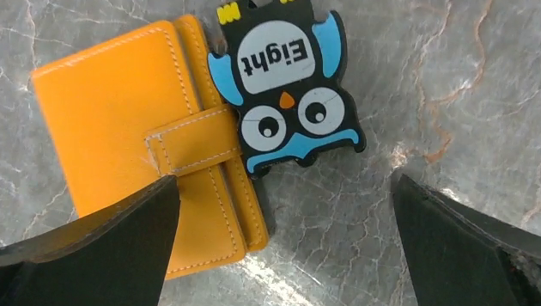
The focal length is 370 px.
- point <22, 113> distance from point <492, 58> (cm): 21
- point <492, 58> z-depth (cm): 14
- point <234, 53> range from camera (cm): 14
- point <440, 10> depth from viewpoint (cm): 14
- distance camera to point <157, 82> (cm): 15
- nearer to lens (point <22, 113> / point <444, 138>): point <444, 138>
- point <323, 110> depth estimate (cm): 14
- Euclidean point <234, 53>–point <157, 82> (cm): 3
